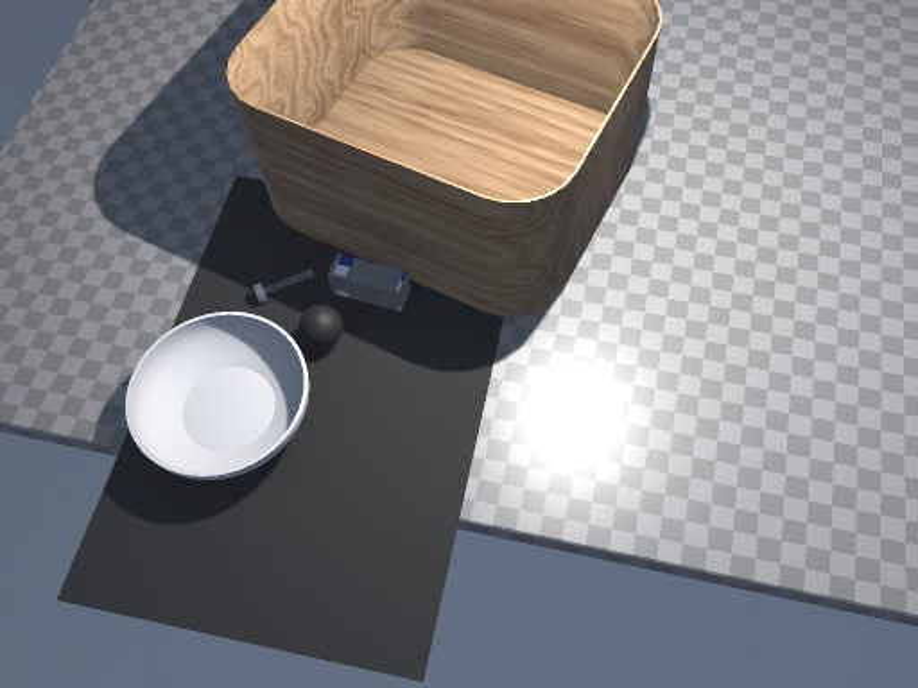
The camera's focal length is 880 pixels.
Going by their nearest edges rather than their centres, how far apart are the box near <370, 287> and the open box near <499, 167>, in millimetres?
11
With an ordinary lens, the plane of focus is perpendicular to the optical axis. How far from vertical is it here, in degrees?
61
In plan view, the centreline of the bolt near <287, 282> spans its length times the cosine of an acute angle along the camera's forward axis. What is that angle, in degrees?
70
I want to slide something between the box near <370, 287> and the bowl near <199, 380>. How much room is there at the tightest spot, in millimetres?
75
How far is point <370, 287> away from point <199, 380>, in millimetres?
189
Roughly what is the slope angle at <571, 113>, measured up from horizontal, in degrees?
1
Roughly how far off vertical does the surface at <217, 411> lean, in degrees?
90
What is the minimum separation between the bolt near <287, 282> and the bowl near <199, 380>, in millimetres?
42
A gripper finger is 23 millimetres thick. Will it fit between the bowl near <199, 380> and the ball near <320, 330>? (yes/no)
no
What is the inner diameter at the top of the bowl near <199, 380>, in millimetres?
160
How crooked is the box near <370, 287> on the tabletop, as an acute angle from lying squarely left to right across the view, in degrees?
18
